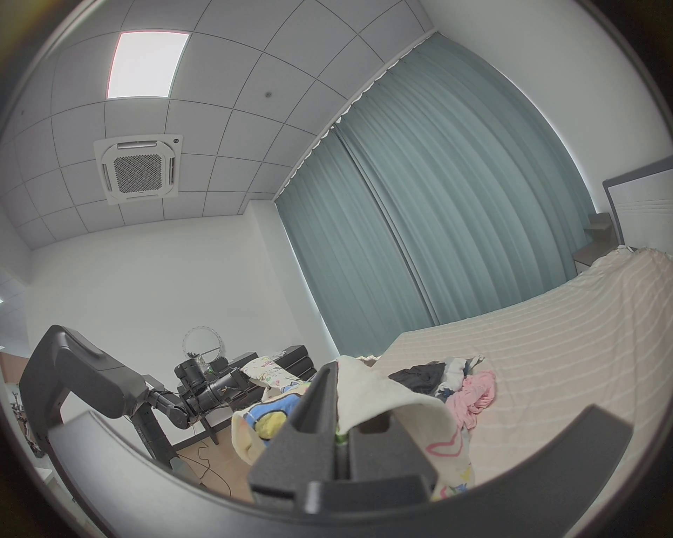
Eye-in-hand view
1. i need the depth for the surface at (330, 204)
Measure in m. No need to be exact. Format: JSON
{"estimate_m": 2.2}
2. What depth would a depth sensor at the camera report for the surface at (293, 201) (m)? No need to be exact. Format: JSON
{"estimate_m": 2.7}
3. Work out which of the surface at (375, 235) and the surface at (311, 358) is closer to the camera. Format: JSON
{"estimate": "surface at (375, 235)"}
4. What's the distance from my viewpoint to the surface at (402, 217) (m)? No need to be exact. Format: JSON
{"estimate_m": 1.6}
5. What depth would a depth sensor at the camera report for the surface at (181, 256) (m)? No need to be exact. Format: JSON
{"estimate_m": 2.0}
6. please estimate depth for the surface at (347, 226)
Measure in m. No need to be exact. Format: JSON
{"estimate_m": 2.1}
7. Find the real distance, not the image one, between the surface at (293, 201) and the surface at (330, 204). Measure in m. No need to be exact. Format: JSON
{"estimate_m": 0.8}
